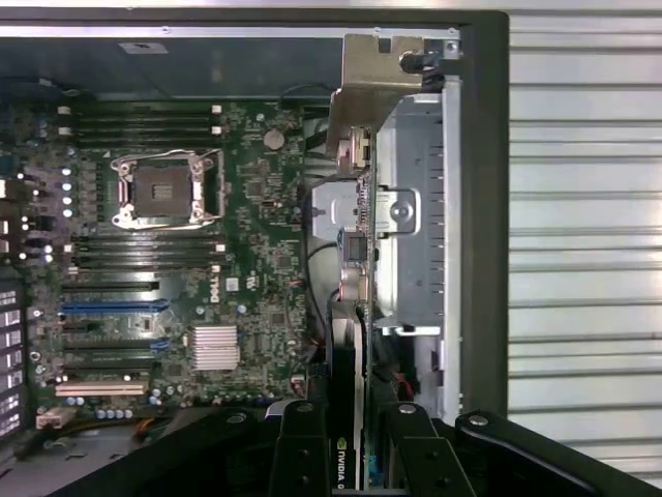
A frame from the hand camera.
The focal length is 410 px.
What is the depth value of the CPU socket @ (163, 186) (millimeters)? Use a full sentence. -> Along the camera's viewing axis, the CPU socket @ (163, 186) is 408 mm out.
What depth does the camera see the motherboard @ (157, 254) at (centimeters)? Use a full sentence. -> The motherboard @ (157, 254) lies at roughly 41.0 cm from the camera.
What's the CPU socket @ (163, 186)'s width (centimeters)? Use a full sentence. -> For the CPU socket @ (163, 186), the width is 10.3 cm.
